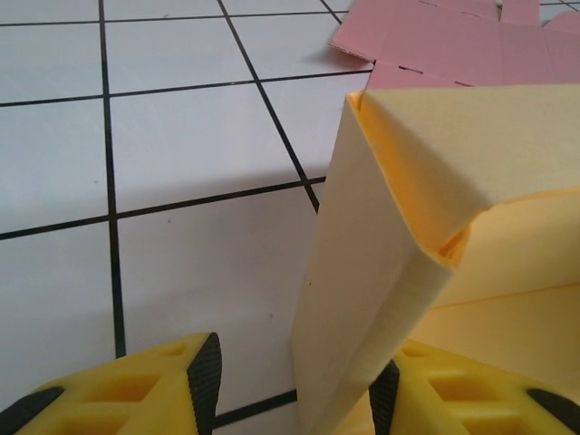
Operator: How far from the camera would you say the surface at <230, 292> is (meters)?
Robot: approximately 0.154 m
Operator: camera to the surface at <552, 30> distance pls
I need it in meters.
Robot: approximately 0.348 m
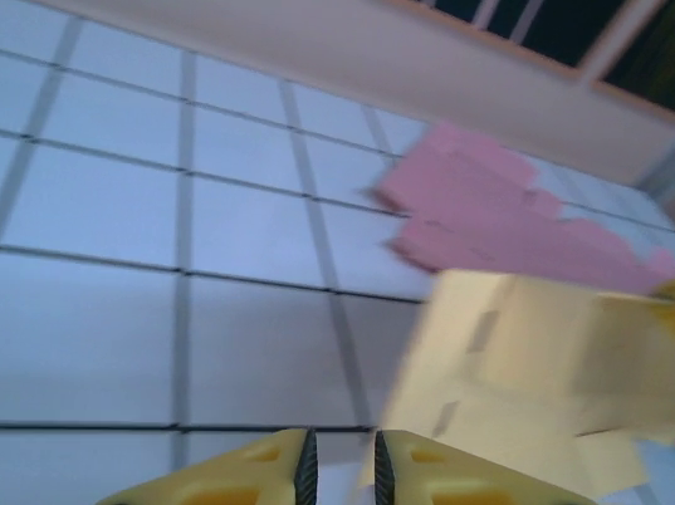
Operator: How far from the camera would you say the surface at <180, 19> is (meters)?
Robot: approximately 0.516 m
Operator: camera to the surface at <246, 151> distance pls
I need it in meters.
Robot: approximately 0.417 m
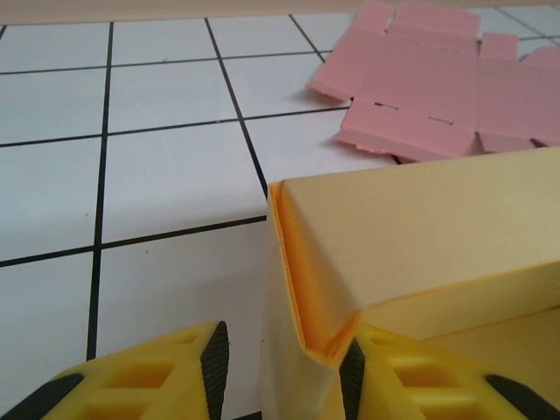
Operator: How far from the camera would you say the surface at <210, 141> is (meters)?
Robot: approximately 0.249 m
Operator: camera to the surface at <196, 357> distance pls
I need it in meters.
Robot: approximately 0.071 m
